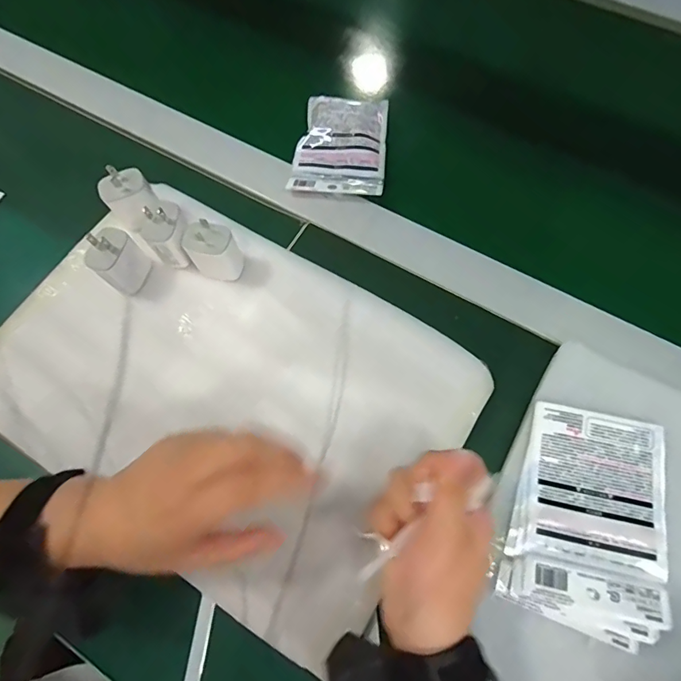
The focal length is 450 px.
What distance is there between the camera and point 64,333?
43.5 cm

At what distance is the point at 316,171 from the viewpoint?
46.9 cm

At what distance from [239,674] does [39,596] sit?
147 millimetres

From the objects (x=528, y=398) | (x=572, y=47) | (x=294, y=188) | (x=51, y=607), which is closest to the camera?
(x=51, y=607)

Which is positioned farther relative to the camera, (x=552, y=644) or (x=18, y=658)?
(x=18, y=658)

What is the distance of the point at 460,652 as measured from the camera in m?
0.250

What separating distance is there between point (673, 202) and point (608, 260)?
0.397 ft

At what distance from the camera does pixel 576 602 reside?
31.1cm

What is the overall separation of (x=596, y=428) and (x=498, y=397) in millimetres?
77

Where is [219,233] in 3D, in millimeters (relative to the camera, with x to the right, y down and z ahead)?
(-103, -91, 378)

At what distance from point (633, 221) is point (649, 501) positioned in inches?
22.62

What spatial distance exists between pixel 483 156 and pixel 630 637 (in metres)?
0.527

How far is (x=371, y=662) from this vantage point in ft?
0.802

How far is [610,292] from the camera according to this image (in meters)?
0.766

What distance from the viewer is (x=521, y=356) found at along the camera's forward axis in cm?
39.2

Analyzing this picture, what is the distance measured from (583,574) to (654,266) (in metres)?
0.604

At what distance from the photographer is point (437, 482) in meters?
0.279

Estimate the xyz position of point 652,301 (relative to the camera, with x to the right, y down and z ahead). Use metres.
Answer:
(0.512, -0.065, 0.731)

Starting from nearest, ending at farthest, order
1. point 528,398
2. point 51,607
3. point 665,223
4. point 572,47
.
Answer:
point 51,607 < point 528,398 < point 572,47 < point 665,223

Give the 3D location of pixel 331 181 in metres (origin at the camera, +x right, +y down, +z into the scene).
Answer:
(-0.010, -0.164, 0.459)

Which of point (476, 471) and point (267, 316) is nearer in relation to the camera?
point (476, 471)

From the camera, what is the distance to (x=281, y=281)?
41.6cm

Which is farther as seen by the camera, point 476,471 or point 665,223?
point 665,223
